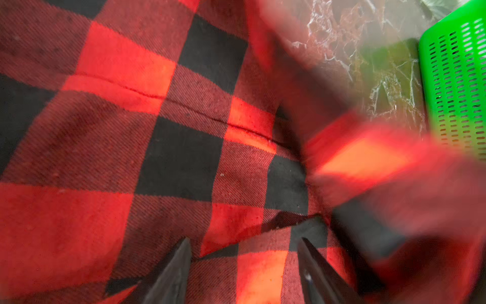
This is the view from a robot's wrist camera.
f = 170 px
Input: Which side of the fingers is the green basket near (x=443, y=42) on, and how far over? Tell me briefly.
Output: 0.328 m to the right.
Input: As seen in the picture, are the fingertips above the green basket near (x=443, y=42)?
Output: No.
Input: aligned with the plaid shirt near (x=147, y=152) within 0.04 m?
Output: no
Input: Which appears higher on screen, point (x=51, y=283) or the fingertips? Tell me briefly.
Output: The fingertips are higher in the image.
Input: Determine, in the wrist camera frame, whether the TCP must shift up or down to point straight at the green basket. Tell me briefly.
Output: Up, as the camera sees it.
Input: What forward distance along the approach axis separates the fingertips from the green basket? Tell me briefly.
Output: Around 0.253 m to go.
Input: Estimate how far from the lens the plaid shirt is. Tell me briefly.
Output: It's roughly 0.084 m from the lens.
